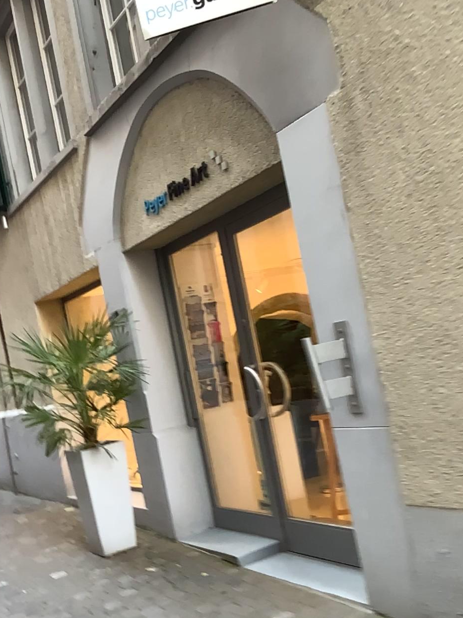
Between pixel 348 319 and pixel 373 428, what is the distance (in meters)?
0.46

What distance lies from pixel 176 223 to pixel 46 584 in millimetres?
2267

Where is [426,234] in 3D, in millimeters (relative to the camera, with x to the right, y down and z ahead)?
(696, -265, 2930)

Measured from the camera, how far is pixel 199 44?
13.6ft

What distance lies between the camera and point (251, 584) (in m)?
4.13

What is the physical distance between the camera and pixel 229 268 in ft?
15.3

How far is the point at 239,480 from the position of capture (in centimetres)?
493

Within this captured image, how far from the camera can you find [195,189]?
4.40m

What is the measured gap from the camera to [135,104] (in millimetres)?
4862

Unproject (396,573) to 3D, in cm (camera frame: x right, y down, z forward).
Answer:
(68, 110, 331)

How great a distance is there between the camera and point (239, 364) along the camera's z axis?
4.70 m

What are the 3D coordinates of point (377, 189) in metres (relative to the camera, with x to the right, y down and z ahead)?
(0.56, -0.45, 3.12)

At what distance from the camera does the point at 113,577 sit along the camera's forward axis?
15.2 ft

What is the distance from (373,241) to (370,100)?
0.53m

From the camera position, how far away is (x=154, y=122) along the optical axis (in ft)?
15.9
